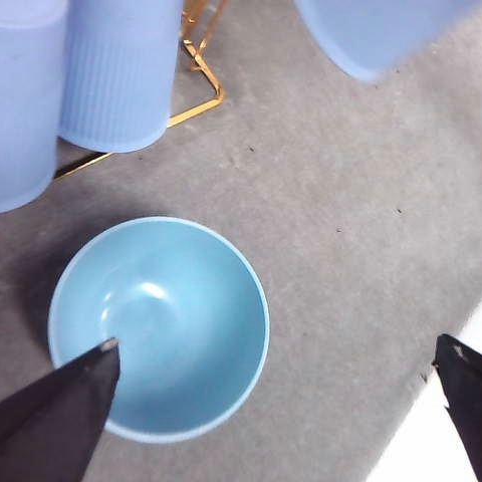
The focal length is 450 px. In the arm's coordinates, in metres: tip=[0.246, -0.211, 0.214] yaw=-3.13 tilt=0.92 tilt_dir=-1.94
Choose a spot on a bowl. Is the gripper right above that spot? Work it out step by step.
Bowl: pixel (163, 285)
Spot straight below the gripper: (156, 415)
Offset right in the picture ≈ -0.001 m
Offset up in the picture ≈ 0.080 m
Picture right, in the arm's axes = (cos(yaw), sin(yaw)) = (cos(-3.13), sin(-3.13)) = (-1.000, -0.012)
Picture up, in the arm's axes = (-sin(yaw), cos(yaw)) = (0.012, -1.000)
Move = offset right * picture right + offset up * picture up = -0.001 * (-1.000, -0.012) + 0.080 * (0.012, -1.000) = (0.002, -0.080) m
New position = tip + move = (0.246, -0.211) + (0.002, -0.080) = (0.248, -0.291) m
Distance to move = sqrt(0.002^2 + (-0.080)^2) = 0.080 m
Lined up (within 0.02 m)? 0.080 >= 0.02, so no
